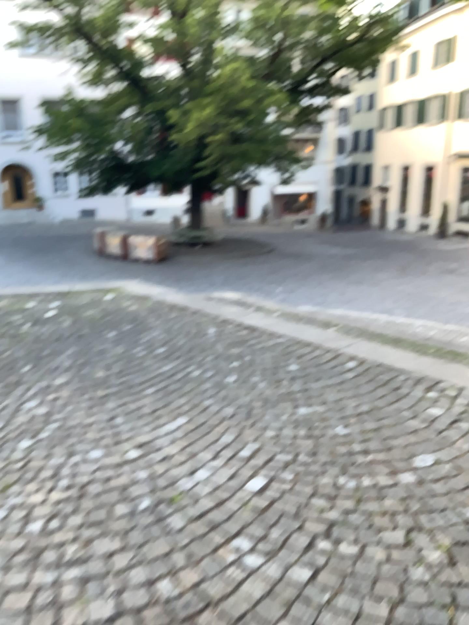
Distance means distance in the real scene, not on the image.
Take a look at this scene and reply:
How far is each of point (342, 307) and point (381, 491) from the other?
257 cm

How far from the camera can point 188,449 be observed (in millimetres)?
2561

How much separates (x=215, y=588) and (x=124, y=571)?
32 cm

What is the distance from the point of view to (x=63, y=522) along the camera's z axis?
6.64ft

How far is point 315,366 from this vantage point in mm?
3594

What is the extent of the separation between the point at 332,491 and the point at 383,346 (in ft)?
6.36

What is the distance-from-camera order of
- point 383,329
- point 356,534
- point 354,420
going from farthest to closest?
1. point 383,329
2. point 354,420
3. point 356,534

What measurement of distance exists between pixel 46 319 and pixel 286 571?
3.60 meters

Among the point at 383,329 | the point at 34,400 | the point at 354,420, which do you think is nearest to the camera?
the point at 354,420

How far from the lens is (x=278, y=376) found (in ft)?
11.3

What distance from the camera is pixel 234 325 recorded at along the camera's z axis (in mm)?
4562

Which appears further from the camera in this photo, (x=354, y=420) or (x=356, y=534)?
(x=354, y=420)

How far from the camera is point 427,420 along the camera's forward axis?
2783mm

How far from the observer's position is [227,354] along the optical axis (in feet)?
12.7

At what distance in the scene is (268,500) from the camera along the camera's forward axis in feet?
6.94

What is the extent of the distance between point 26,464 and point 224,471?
37.2 inches

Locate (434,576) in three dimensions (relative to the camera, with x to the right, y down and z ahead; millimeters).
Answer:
(646, 869, 1695)

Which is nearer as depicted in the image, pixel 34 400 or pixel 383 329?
pixel 34 400

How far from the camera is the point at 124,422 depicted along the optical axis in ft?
9.41

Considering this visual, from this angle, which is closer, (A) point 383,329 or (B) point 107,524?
(B) point 107,524

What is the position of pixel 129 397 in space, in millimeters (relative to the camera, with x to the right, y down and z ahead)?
(-627, 557, 3182)

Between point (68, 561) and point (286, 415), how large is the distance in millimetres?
1406

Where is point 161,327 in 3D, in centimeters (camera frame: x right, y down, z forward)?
(-62, 18, 452)
